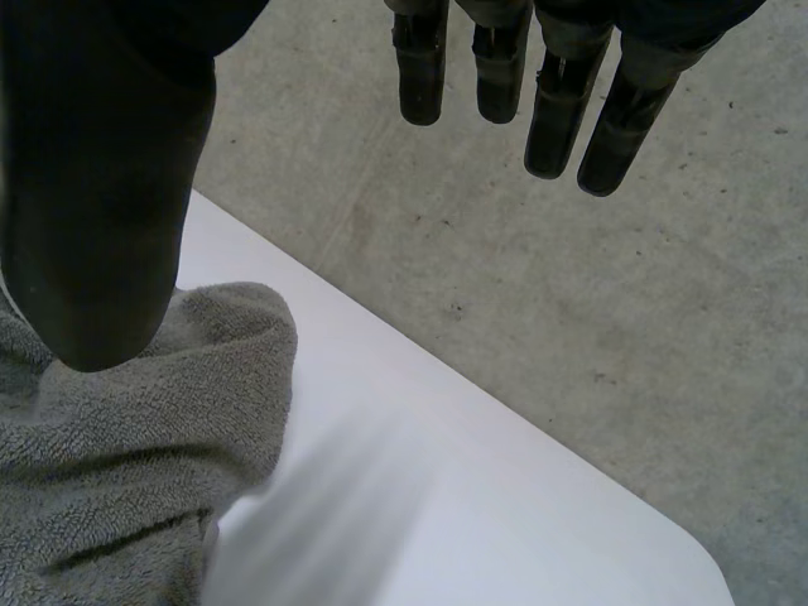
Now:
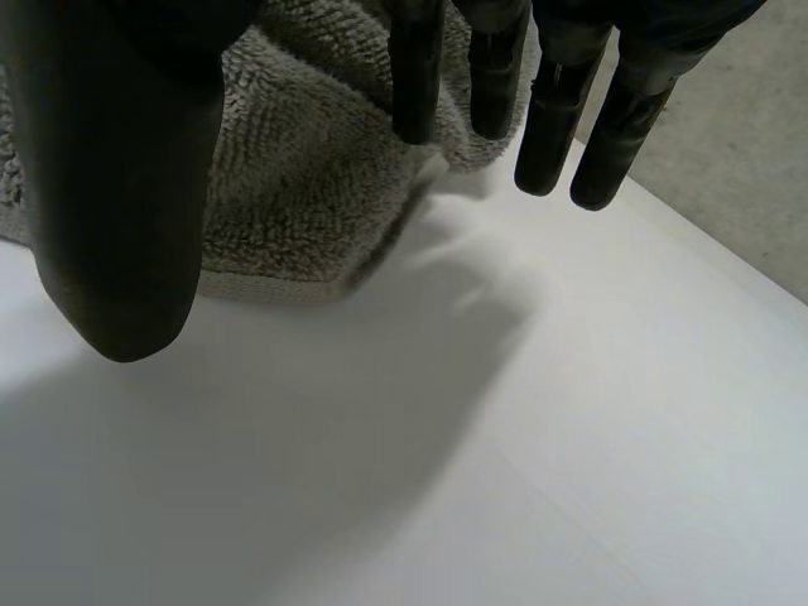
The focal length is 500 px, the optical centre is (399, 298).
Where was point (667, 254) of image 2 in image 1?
[442, 468]
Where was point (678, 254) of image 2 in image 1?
[456, 460]
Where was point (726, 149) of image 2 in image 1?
[508, 340]
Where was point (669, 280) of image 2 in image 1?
[429, 509]
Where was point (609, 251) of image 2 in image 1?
[372, 501]
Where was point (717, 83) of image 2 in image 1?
[494, 292]
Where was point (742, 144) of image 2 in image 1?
[519, 337]
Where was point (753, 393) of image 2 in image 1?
out of view
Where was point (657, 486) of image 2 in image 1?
out of view
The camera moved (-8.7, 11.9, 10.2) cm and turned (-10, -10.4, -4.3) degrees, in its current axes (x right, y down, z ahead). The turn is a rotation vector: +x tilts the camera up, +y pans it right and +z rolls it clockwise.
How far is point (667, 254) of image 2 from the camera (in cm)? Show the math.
In image 1: (442, 468)
Lens distortion: small
Without the rotation = (442, 468) rotated by (10, 10.4, 4.3) degrees = (522, 385)
Shift in x = 522 - 667 = -145 px
Pixels from centre = 522 - 399 = 123 px
Depth = (focal length · move right - pixels from centre · move ahead) / shift = (500 · (-8.7) - 123 · 10.2) / (-145) = (-4350 - 1254.6) / (-145) = -5604.6 / (-145) = 38.7 cm
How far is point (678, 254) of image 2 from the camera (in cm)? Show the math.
In image 1: (456, 460)
Lens distortion: small
Without the rotation = (456, 460) rotated by (10, 10.4, 4.3) degrees = (537, 379)
Shift in x = 537 - 678 = -141 px
Pixels from centre = 537 - 399 = 138 px
Depth = (focal length · move right - pixels from centre · move ahead) / shift = (500 · (-8.7) - 138 · 10.2) / (-141) = (-4350 - 1407.6) / (-141) = -5757.6 / (-141) = 40.8 cm
